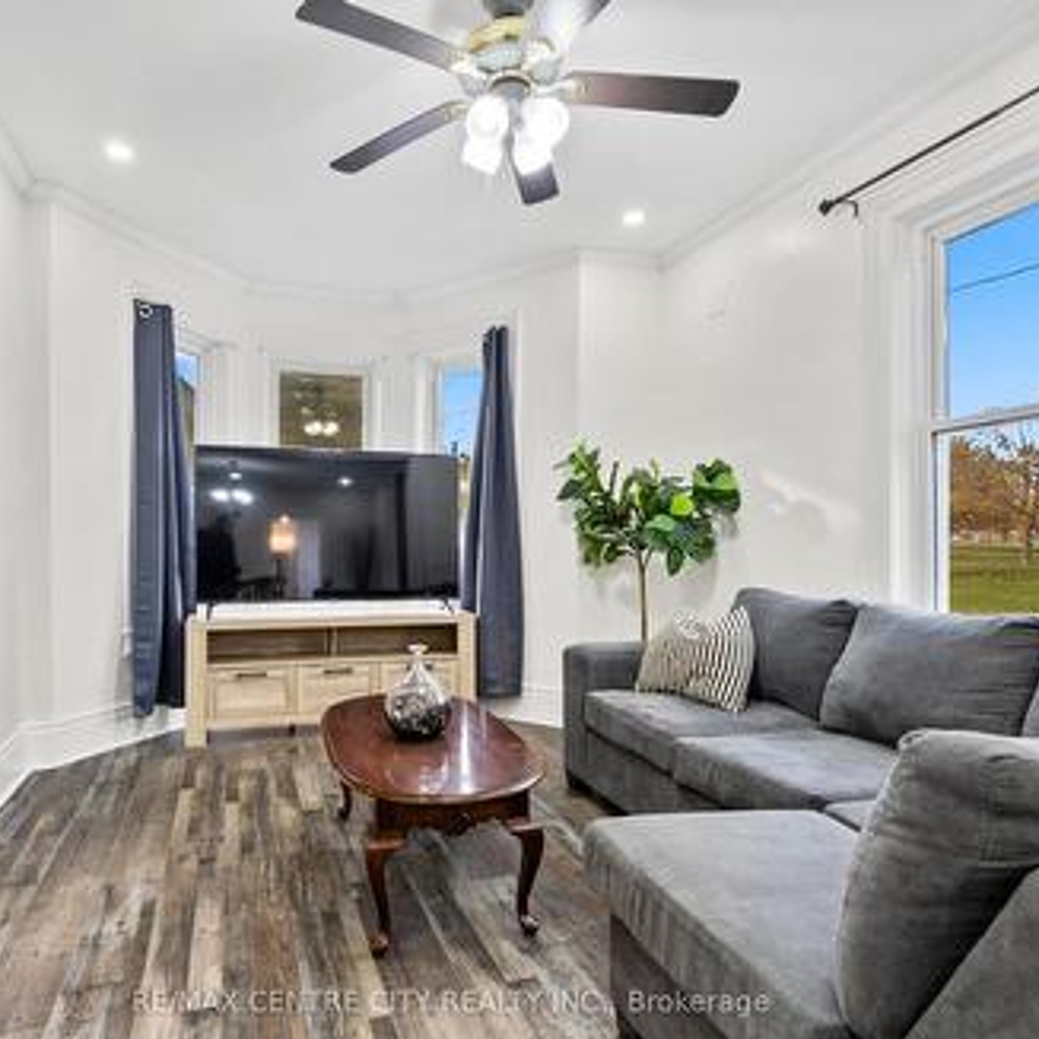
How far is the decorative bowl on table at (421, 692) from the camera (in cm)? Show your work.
Edges: (417, 643), (417, 741)
Physical size ~ 32.7 cm
Apparent size = 741 - 643 = 98 px
Focal length ~ 740 px
Depth = focal length * physical size / apparent size = 740 * 32.7 / 98 = 246.9 cm
